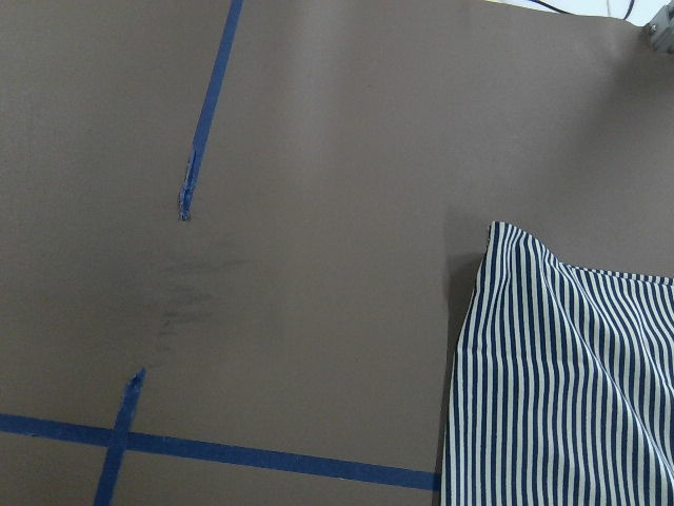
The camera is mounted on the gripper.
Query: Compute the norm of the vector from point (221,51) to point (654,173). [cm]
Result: Around 36.3 cm.
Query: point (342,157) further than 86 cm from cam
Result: No.
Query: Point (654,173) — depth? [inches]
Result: Around 15.5 in.
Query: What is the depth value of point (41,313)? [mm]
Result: Around 310 mm.
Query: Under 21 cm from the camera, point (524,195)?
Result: No.
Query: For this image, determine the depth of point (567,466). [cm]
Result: Around 30.3 cm.
